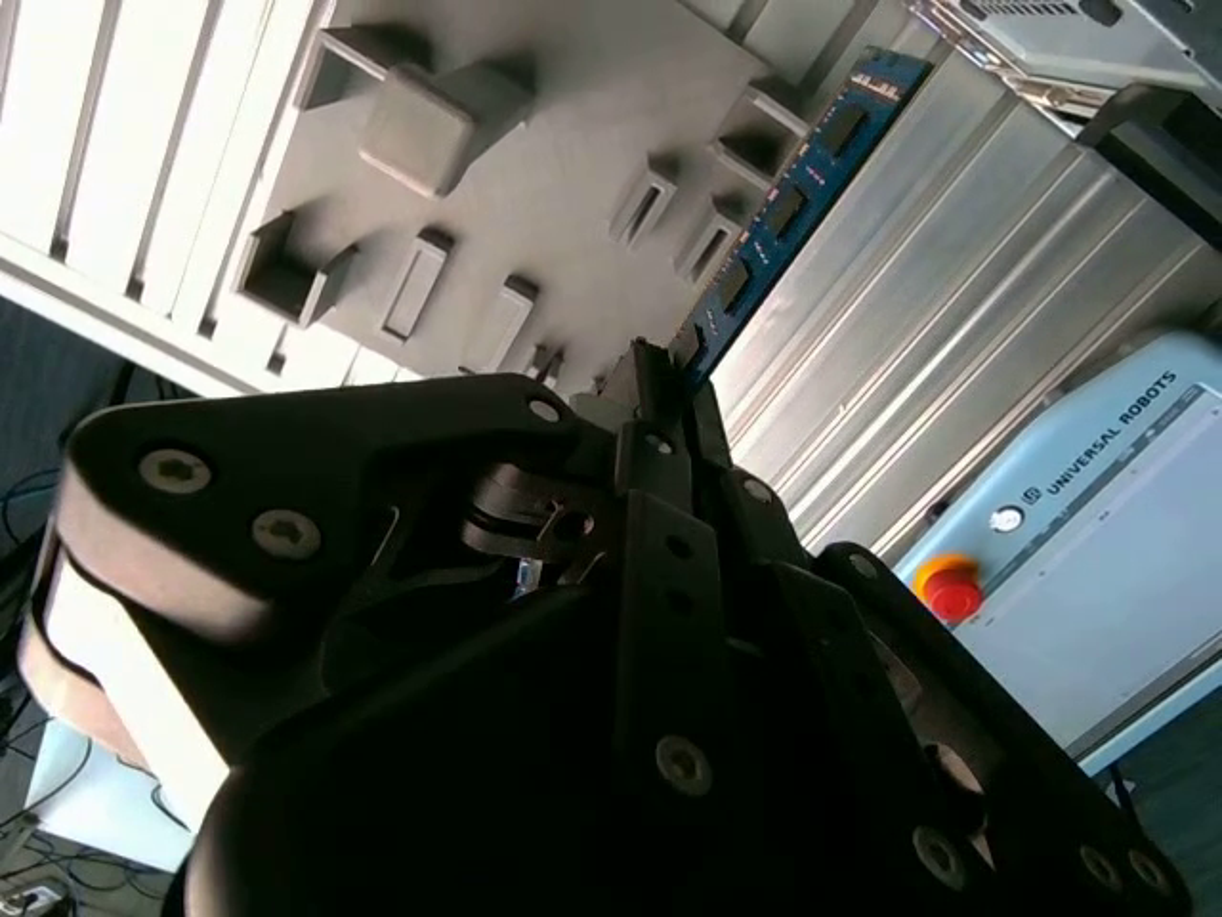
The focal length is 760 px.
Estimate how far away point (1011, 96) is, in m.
0.328
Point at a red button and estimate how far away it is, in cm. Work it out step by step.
Location: (951, 591)
Opposite edges: (943, 569), (963, 619)
Span in the image = √((963 - 943)² + (619 - 569)²) = 54 px
True span ≈ 3.0 cm
Depth = focal length · true span / span in the image = 760 · 3.0 / 54 = 42.2 cm
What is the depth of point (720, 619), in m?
0.088
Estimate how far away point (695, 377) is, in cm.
15.2
